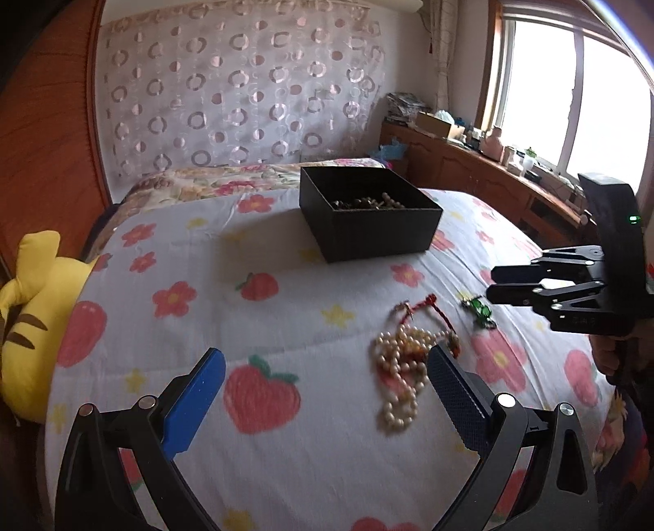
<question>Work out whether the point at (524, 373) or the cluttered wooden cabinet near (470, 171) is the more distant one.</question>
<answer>cluttered wooden cabinet near (470, 171)</answer>
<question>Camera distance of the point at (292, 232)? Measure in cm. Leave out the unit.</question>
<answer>28.0</answer>
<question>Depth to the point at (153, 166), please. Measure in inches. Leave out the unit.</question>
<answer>59.7</answer>
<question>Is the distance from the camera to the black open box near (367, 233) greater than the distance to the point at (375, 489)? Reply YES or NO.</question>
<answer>YES</answer>
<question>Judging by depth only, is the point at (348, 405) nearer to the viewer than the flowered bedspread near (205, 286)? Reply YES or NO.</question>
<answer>YES</answer>
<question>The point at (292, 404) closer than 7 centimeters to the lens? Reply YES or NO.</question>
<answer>NO</answer>
